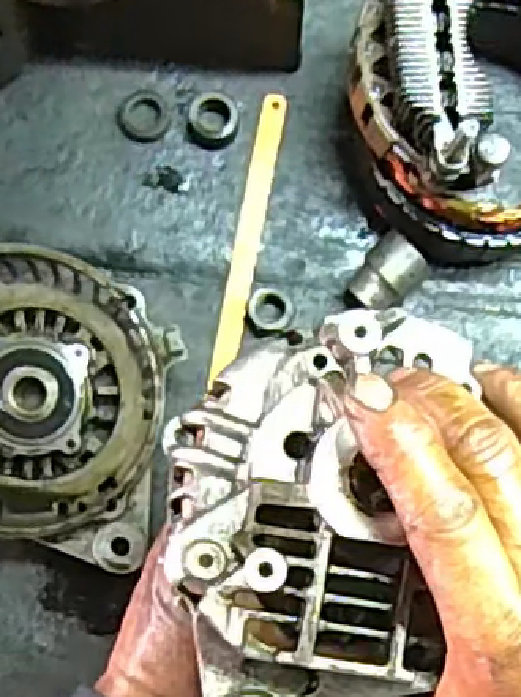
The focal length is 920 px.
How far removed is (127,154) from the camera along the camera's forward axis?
1.749 feet

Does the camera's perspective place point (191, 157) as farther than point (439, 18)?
Yes

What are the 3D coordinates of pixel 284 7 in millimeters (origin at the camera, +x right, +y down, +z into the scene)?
(14, -161, 486)

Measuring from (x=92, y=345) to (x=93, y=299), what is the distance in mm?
24

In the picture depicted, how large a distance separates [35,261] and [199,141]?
0.11m

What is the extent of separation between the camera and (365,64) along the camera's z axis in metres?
0.45

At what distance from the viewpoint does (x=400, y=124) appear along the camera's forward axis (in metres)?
0.44

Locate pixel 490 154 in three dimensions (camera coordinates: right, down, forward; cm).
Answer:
(10.3, -8.4, 42.2)

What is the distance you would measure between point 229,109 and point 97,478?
20.7 centimetres

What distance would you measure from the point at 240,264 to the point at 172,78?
105mm

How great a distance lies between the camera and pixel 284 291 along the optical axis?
1.704 ft

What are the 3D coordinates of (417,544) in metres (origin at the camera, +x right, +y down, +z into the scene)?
(0.044, 0.055, 0.253)

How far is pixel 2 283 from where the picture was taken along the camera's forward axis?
0.50m

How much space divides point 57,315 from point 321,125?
17.8 centimetres

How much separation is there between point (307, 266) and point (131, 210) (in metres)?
0.10

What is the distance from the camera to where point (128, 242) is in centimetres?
52.2

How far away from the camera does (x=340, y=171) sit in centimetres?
53.3

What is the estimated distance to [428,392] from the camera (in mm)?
280

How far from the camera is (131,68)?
21.22 inches
